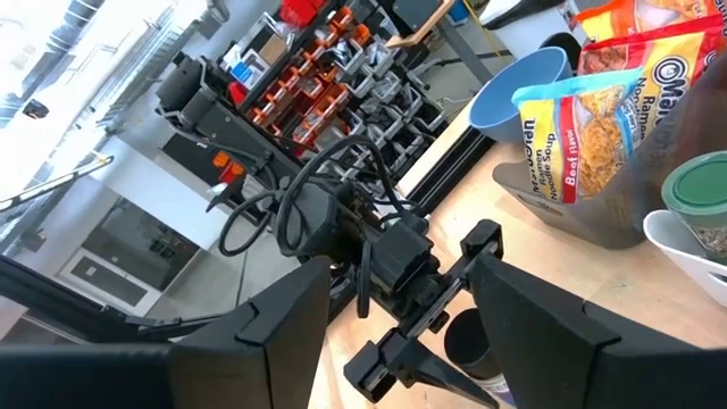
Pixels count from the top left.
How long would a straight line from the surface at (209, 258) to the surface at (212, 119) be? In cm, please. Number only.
540.8
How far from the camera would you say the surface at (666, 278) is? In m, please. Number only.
0.288
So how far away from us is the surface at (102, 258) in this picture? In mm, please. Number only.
4786
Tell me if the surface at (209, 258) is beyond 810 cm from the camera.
No
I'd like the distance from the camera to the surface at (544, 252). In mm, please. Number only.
392
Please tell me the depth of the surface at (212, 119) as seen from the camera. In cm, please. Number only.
39.7
